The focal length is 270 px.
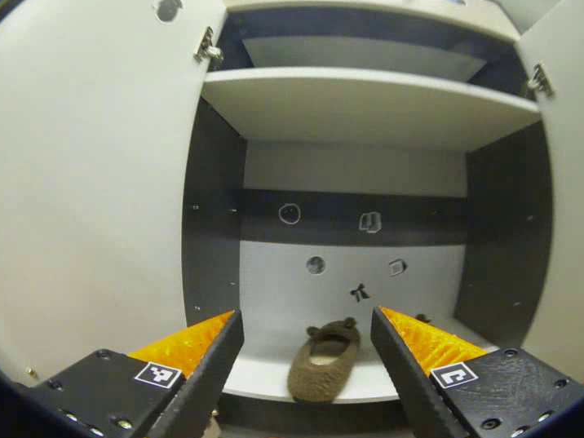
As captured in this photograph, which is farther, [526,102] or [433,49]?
[433,49]

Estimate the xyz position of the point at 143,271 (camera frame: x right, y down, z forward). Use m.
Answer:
(-0.149, 0.061, 0.227)

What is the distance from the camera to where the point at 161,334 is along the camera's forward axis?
24.8 centimetres

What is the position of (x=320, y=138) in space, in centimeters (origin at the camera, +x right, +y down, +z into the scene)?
(5.6, -18.7, 50.5)

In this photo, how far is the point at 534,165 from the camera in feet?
0.902

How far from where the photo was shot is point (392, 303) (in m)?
0.500

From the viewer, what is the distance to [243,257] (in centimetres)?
53.0

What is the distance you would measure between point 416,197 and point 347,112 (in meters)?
0.267

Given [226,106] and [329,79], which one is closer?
[329,79]

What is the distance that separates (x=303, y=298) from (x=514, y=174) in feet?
1.616

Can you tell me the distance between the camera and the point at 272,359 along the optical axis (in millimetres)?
393

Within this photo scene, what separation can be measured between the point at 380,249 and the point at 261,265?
9.68 inches

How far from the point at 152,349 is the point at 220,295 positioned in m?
0.350

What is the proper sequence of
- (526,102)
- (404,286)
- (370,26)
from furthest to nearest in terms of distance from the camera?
(404,286) > (370,26) > (526,102)

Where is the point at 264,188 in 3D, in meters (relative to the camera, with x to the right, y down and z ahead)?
(-0.057, -0.070, 0.535)

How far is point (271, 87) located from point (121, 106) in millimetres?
202

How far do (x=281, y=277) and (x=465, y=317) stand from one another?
1.375ft

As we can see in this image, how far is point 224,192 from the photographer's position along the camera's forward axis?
17.55 inches

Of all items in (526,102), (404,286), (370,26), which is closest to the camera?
(526,102)

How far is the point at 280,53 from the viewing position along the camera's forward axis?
41.6 centimetres

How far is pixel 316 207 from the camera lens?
0.524m

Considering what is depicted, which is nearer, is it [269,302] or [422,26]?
[422,26]

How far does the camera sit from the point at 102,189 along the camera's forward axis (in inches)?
6.45
